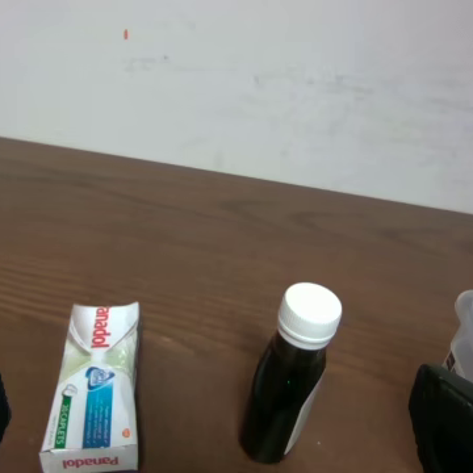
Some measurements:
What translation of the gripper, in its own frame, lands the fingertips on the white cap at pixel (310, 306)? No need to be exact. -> Using the gripper's own axes, the move from the fingertips to the white cap at pixel (310, 306) is 6cm to the right, 5cm down and 11cm forward.
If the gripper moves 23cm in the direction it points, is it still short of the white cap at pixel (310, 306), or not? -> no
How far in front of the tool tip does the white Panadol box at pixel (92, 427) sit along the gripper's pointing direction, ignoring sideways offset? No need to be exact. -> Close to 9cm.
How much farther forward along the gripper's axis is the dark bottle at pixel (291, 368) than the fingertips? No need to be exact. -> The dark bottle at pixel (291, 368): 10cm.
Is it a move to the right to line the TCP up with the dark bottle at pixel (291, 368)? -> yes
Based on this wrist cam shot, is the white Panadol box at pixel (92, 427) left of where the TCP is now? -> yes
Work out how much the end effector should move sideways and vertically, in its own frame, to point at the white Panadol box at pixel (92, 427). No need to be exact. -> Move 6cm to the left and 12cm down.
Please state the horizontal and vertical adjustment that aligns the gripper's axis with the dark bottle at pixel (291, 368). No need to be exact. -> It's 5cm to the right and 9cm down in the gripper's frame.
